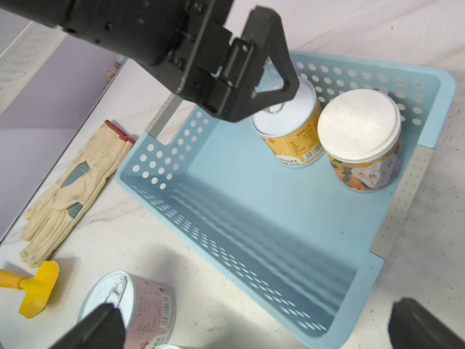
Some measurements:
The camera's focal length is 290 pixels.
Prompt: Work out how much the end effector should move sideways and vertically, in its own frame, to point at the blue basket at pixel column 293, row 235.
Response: Shift 4.0cm to the right and 11.5cm down.

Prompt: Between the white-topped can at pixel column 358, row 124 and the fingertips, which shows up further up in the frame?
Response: In the frame, the white-topped can at pixel column 358, row 124 appears further up.

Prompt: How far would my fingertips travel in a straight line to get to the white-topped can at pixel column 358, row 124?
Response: Estimated at 18.2cm.

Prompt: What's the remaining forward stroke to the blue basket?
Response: 16.6cm or so.

